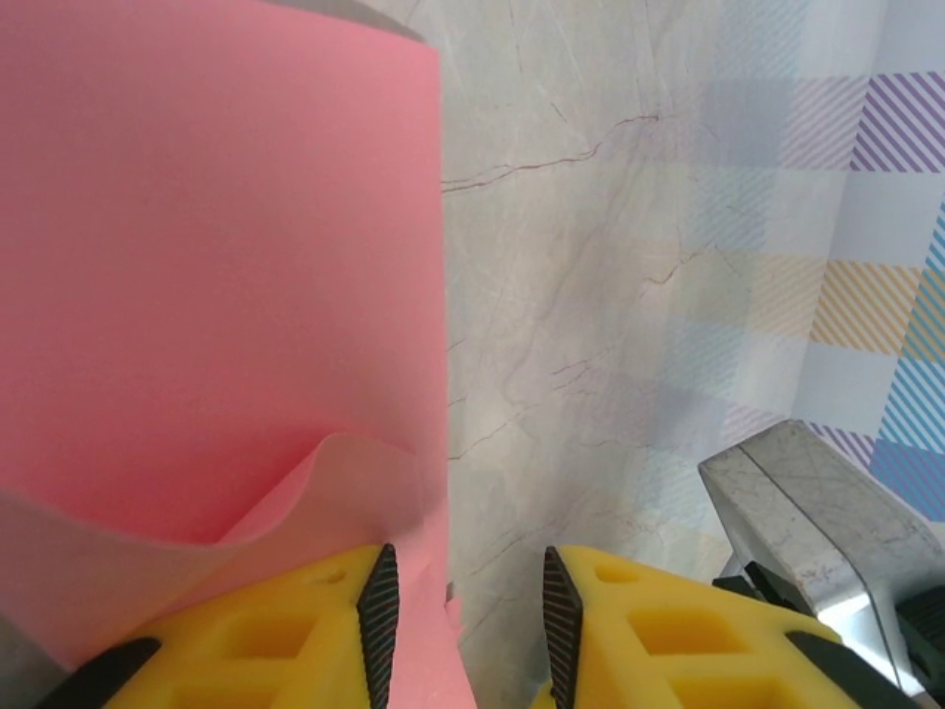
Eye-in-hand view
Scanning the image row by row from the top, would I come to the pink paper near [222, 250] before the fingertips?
Yes
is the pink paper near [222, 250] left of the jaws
Yes
